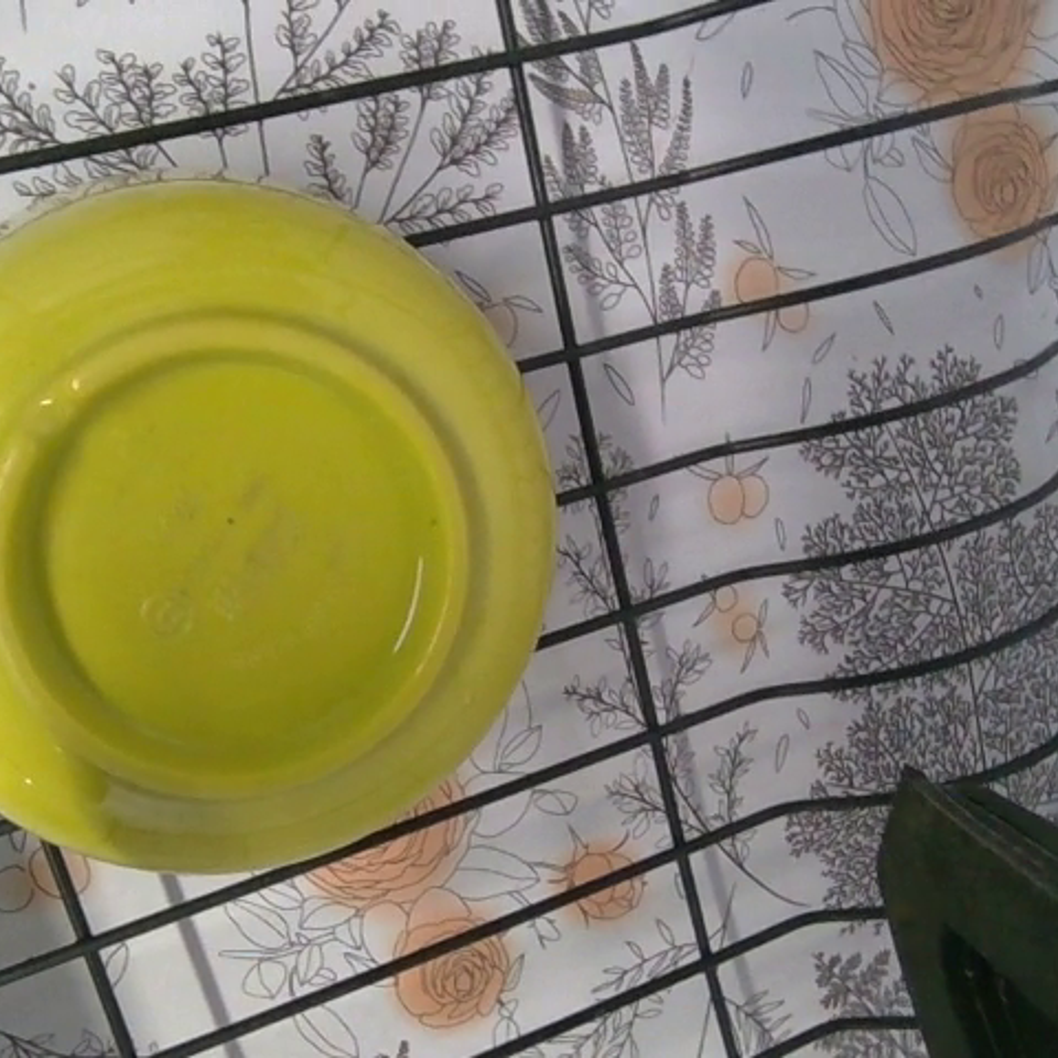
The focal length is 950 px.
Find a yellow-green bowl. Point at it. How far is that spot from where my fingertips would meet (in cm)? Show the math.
Where the fingertips would meet: at (424, 874), depth ≈ 9.5 cm
Yellow-green bowl: at (203, 519), depth ≈ 11.6 cm
Ahead = object depth - fingertip depth = 11.6 - 9.5 = 2.1 cm
Right of the fingertips ≈ -2.7 cm
Down from the fingertips ≈ -3.6 cm
Total distance = sqrt(ahead^2 + right^2 + down^2) = sqrt(2.1^2 + (-2.7)^2 + (-3.6)^2) = 5.0 cm
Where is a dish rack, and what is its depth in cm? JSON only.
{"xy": [514, 60], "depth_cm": 18.9}
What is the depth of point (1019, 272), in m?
0.221
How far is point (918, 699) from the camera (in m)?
0.230
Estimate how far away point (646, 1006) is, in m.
0.224
